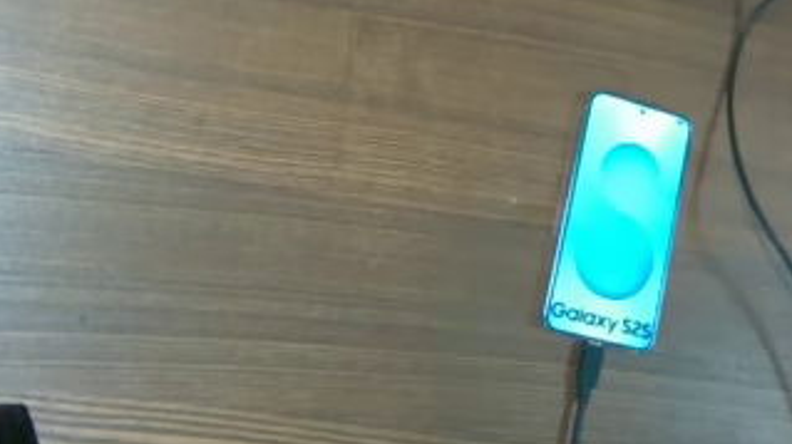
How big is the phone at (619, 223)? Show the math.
Actual size ≈ 14.5 cm
Edge pixels: (596, 341), (643, 105)
Size in pixels = √((643 - 596)² + (341 - 105)²) = 241 px
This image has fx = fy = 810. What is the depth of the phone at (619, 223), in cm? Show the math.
Distance from the camera = focal length × actual size / size in pixels = 810 × 14.5 / 241 = 48.7 cm
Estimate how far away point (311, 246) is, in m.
0.44
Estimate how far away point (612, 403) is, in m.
0.47
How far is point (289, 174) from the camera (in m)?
0.44
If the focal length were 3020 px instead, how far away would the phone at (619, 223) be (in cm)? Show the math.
Distance from the camera = focal length × actual size / size in pixels = 3020 × 14.5 / 241 = 181.7 cm
